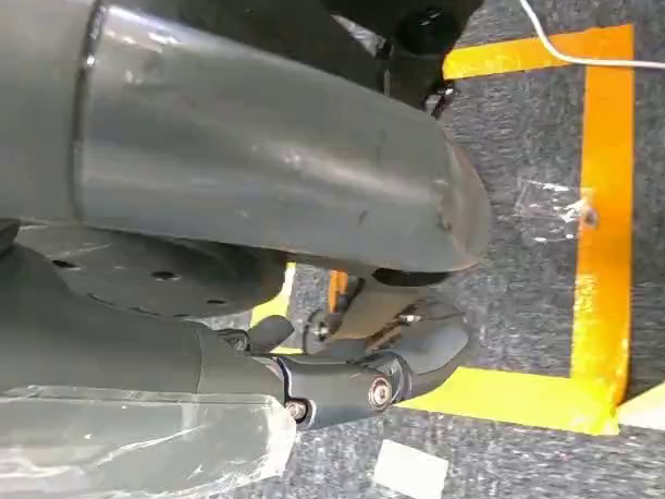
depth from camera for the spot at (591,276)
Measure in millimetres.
approximately 572 mm

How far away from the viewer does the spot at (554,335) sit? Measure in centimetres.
approximately 56.8 cm

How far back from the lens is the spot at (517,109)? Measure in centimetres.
approximately 67.7 cm

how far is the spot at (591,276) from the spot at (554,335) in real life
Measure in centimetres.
approximately 8.6 cm

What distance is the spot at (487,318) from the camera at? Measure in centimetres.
approximately 60.7 cm

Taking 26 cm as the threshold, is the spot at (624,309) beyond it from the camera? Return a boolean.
true

